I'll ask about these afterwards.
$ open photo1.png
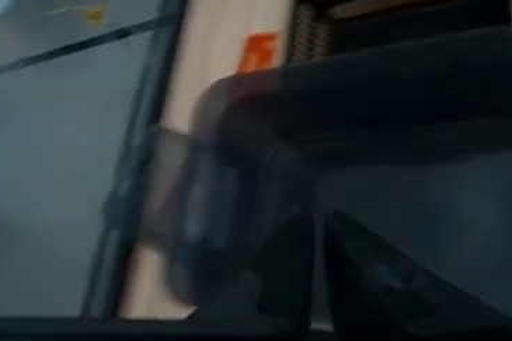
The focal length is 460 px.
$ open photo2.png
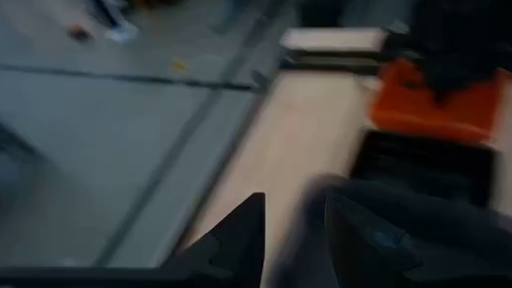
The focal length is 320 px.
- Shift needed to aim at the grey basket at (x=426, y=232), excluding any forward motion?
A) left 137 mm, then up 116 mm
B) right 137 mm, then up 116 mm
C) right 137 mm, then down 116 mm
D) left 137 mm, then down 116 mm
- C) right 137 mm, then down 116 mm
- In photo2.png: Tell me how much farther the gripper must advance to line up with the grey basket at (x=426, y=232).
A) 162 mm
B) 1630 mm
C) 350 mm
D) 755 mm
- A) 162 mm
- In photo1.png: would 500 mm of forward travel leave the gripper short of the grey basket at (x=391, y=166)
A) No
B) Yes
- A) No
